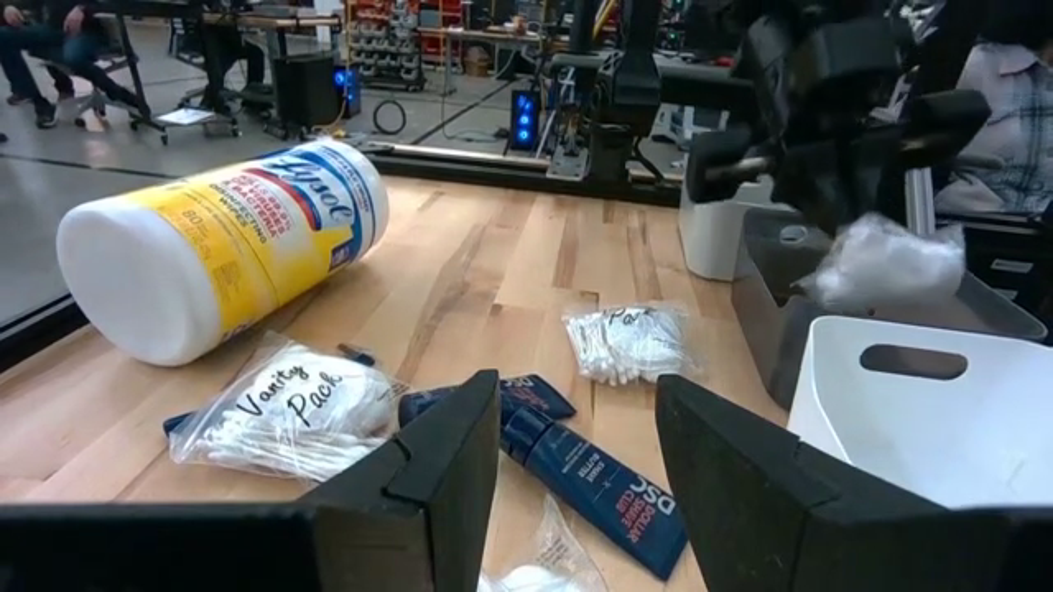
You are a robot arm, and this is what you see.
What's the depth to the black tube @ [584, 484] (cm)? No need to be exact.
27

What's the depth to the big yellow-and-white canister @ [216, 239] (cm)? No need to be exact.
31

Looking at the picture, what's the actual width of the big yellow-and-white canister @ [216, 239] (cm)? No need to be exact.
10

